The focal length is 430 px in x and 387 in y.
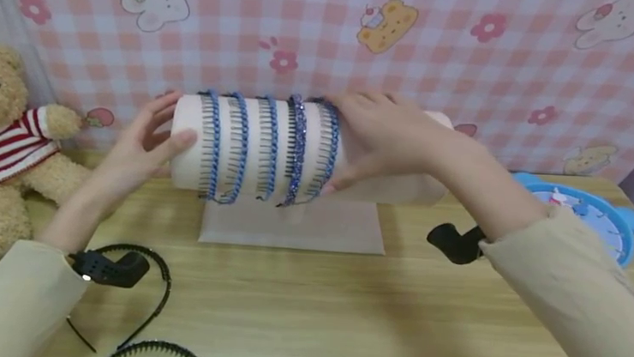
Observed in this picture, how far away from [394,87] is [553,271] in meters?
0.34

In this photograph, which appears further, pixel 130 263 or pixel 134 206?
pixel 134 206

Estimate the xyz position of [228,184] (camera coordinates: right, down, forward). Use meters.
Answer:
(-0.087, 0.007, 0.413)

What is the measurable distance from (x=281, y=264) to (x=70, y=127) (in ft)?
1.10

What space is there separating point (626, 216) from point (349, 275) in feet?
1.32

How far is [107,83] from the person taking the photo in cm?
52.4

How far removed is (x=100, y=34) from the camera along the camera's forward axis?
18.44 inches

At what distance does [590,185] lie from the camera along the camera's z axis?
28.60 inches

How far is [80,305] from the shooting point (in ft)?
1.44

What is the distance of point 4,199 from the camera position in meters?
0.47

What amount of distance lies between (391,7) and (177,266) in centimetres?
40.6

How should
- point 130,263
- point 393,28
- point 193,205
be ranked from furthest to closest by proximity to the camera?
point 193,205, point 393,28, point 130,263

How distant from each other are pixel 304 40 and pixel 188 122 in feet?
0.67

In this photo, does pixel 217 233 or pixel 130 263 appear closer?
pixel 130 263

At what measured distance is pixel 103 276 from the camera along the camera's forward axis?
0.34 m

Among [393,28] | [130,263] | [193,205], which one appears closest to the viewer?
[130,263]

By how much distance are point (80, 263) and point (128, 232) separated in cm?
19.4

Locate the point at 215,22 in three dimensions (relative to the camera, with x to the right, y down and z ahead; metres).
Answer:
(-0.119, -0.200, 0.489)

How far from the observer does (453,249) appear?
1.217ft

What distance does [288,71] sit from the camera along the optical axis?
548mm

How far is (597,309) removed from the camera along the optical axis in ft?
0.95

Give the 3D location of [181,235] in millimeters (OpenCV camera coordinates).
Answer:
(-174, 82, 529)
